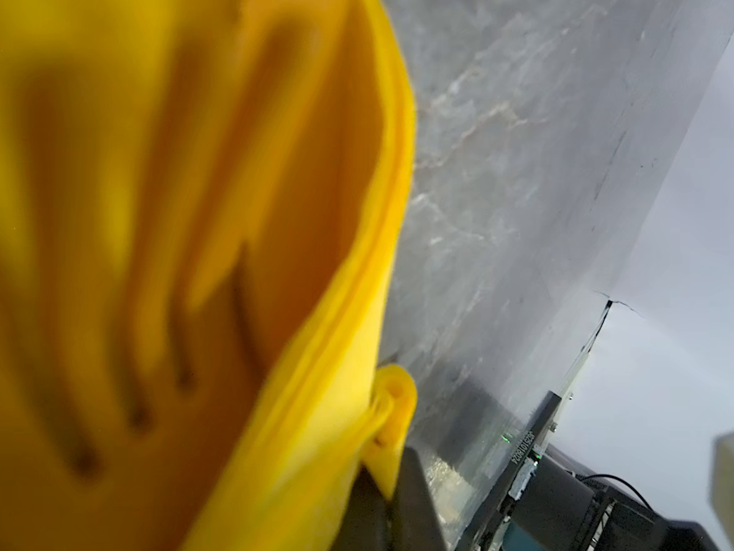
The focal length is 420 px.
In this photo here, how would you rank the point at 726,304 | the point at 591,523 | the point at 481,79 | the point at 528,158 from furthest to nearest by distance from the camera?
the point at 726,304 → the point at 591,523 → the point at 528,158 → the point at 481,79

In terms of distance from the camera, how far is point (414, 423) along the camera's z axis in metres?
0.119

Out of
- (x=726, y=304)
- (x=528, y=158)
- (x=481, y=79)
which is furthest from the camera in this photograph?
(x=726, y=304)

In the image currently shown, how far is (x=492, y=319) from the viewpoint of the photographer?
13.5 cm

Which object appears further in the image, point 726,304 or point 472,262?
point 726,304

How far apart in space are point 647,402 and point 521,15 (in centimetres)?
68.1

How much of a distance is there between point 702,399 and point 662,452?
4.06 inches

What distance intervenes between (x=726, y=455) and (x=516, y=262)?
65 millimetres

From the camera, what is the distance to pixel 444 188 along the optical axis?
7.4cm

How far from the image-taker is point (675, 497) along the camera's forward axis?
2.024ft

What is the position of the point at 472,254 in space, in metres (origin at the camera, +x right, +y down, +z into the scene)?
(0.025, -0.005, 0.098)

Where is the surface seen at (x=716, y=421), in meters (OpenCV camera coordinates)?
(0.460, 0.178, 0.554)

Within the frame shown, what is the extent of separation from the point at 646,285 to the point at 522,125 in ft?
1.864

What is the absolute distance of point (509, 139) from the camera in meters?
0.086

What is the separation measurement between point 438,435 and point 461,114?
0.106 m

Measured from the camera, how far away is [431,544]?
0.228 ft

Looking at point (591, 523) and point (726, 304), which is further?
point (726, 304)

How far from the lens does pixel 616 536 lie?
0.337m

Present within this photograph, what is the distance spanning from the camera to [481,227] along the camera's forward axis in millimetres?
95

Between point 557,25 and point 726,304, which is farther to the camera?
point 726,304

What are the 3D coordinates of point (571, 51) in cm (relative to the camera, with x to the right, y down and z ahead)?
(4.6, -4.8, 9.0)

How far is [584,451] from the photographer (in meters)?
0.682
